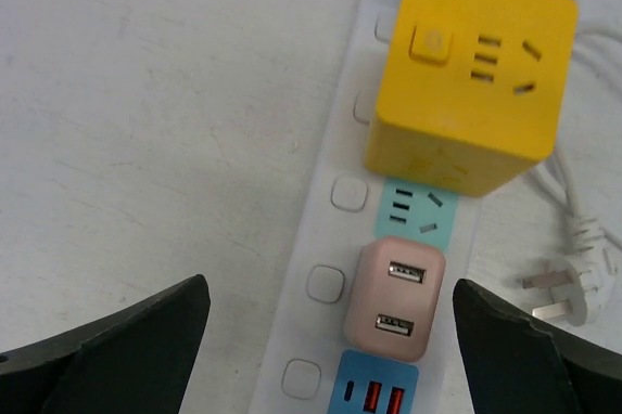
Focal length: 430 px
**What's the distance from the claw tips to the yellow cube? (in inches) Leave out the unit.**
3.0

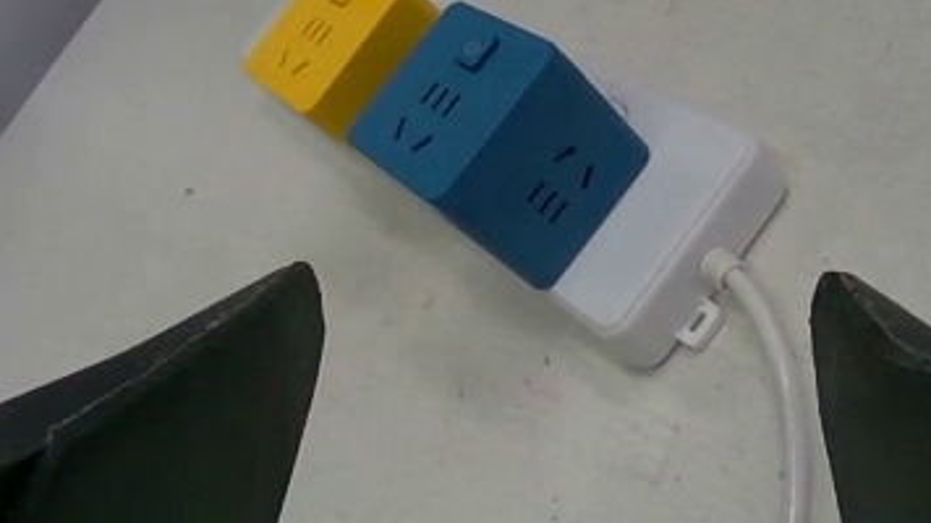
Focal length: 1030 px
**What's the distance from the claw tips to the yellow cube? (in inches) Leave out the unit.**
9.2

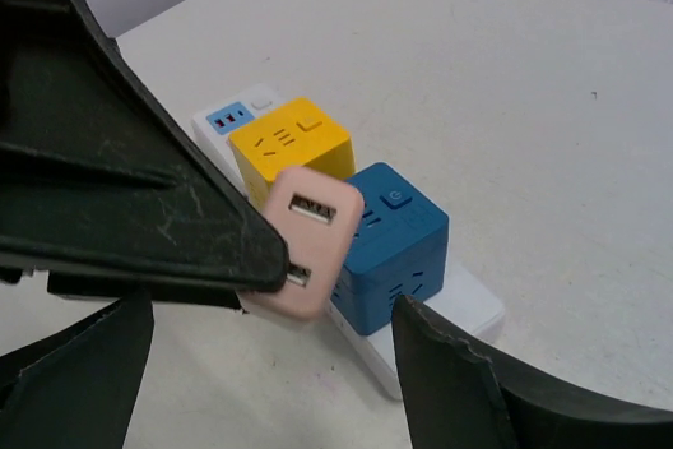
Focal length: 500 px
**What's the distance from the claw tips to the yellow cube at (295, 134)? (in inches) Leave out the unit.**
7.0

